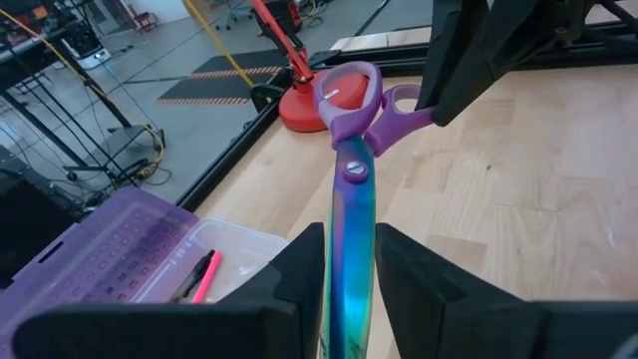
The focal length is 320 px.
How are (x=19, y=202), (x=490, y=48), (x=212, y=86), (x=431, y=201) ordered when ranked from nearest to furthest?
(x=490, y=48) → (x=431, y=201) → (x=19, y=202) → (x=212, y=86)

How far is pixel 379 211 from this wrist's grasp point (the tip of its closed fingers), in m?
0.226

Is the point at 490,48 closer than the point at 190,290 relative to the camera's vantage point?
Yes

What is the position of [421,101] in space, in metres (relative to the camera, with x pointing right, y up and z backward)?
(0.052, 0.042, -0.167)

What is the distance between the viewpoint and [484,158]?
334 mm

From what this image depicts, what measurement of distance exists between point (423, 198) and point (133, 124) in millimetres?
3485

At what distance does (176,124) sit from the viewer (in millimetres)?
2970

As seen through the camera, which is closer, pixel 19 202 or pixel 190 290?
pixel 190 290

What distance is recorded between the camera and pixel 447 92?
16.1 cm

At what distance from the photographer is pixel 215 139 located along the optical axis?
2512 mm

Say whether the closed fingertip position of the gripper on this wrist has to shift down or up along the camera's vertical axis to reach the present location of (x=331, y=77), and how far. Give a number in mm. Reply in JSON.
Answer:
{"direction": "up", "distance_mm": 82}

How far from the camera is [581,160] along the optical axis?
0.294 meters

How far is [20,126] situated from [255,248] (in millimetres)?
4142

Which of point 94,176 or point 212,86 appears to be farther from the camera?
point 212,86

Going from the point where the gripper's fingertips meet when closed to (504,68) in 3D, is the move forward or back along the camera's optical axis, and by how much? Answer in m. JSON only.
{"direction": "forward", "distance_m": 0.052}

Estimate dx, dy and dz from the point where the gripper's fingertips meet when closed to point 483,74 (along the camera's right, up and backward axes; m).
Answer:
(0.069, 0.071, -0.046)

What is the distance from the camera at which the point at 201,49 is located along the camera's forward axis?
458.3cm

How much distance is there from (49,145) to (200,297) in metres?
3.745

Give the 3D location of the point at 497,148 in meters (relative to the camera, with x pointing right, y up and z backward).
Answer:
(0.186, 0.036, -0.338)

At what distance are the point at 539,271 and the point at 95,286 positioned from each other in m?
0.426

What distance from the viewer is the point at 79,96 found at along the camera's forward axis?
363.1 centimetres

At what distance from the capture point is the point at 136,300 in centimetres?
30.0

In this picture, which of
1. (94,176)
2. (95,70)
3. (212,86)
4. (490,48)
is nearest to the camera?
(490,48)

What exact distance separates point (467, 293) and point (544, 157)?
31.6cm

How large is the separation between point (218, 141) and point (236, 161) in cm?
211.0

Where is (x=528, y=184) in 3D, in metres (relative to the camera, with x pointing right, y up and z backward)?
(0.190, -0.003, -0.294)

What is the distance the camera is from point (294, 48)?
0.473 metres
